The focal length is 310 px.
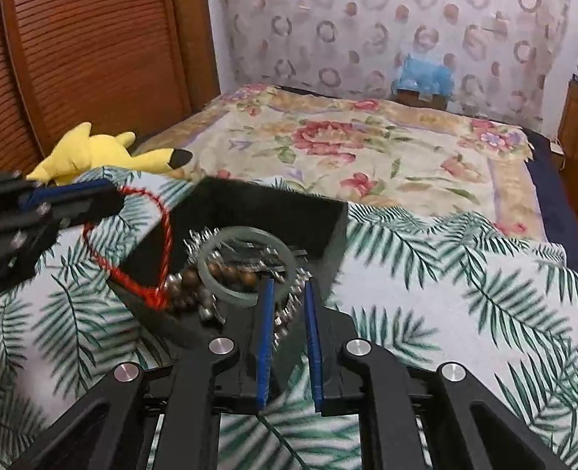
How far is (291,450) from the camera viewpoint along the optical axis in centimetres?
14.9

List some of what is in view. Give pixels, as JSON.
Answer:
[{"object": "pale green bangle", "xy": [211, 269]}]

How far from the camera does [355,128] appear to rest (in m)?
1.065

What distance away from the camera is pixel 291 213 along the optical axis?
0.237 m

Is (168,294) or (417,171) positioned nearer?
(168,294)

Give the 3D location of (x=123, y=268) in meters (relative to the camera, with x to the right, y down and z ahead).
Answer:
(-0.114, 0.025, 0.191)

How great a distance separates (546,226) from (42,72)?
59.67 inches

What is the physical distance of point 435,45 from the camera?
1433 mm

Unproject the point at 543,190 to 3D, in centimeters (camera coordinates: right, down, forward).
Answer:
(81.3, -12.3, 72.7)

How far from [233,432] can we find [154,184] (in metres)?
0.306

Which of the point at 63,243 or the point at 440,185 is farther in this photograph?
the point at 440,185

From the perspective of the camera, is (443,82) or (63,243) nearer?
(63,243)

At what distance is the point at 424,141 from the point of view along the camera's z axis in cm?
96.6

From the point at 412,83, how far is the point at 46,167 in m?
1.831

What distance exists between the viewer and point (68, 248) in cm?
28.7

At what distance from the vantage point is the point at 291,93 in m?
1.313

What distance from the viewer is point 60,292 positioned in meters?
0.242

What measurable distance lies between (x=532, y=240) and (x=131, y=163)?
1022mm
